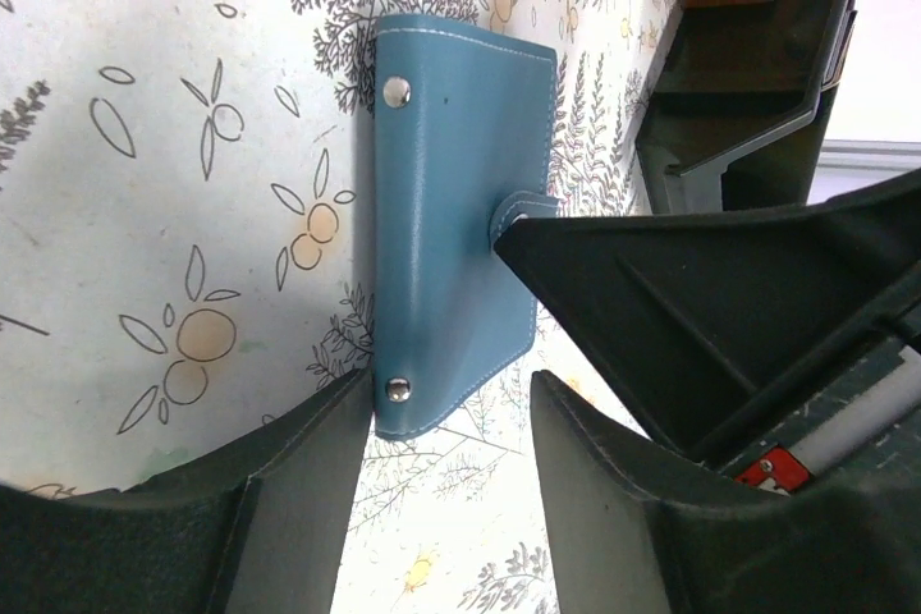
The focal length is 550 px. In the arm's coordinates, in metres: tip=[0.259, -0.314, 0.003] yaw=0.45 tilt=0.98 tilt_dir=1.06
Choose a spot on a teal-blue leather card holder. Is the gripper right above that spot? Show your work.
Teal-blue leather card holder: pixel (464, 77)
Going straight down, the gripper lands at: (428, 375)
Gap right in the image ≈ 0.015 m
Gap up in the image ≈ 0.076 m
Image right, in the arm's axes = (cos(yaw), sin(yaw)) = (cos(0.45), sin(0.45)) = (0.900, 0.435)
Image up, in the arm's axes = (-sin(yaw), cos(yaw)) = (-0.435, 0.900)
Move = gap right * image right + gap up * image up = 0.015 * (0.900, 0.435) + 0.076 * (-0.435, 0.900) = (-0.020, 0.075) m
Target = tip + move = (0.259, -0.314) + (-0.020, 0.075) = (0.239, -0.239) m
Distance to move = sqrt((-0.020)^2 + 0.075^2) = 0.078 m
Lined up (within 0.02 m)? 0.078 >= 0.02, so no
